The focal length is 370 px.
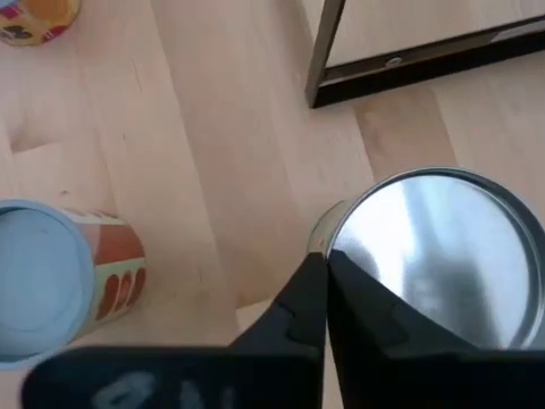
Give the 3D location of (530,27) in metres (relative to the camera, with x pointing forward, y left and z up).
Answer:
(0.186, -0.135, 0.092)

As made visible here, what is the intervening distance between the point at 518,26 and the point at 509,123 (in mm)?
49

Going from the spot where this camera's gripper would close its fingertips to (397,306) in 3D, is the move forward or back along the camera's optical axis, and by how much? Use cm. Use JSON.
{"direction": "back", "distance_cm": 4.0}

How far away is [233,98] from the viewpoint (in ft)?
0.637

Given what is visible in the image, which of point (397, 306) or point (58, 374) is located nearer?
point (58, 374)

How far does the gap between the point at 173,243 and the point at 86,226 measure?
0.051 metres

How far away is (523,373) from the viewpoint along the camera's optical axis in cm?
3.4

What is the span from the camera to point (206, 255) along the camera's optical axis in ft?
0.629

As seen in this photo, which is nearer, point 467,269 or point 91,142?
point 467,269

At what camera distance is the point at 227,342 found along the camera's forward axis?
0.628 feet

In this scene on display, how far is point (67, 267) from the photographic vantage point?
0.446 ft

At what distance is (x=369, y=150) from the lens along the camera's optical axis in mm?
193

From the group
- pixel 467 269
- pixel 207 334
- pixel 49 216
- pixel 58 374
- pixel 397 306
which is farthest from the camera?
pixel 207 334

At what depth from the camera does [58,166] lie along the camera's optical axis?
0.635ft

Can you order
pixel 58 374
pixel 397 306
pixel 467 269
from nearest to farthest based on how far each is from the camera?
pixel 58 374 → pixel 397 306 → pixel 467 269

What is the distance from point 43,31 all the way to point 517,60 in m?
0.247

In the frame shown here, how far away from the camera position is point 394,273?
0.111 metres

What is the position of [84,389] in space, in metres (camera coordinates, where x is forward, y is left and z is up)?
(0.037, 0.018, -0.018)

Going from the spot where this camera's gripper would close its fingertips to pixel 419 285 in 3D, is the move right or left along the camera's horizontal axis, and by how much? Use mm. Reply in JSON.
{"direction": "right", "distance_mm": 30}

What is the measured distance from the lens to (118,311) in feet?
0.566

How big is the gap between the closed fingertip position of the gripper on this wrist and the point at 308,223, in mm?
84

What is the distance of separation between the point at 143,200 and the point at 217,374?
170 mm

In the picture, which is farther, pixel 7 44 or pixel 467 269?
pixel 7 44

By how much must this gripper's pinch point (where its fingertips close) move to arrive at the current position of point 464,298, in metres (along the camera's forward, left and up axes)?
(0.004, -0.045, -0.011)

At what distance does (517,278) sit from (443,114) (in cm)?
10.8

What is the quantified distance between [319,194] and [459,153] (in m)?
0.077

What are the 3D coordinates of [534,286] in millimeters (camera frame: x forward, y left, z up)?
(113, -83, -26)
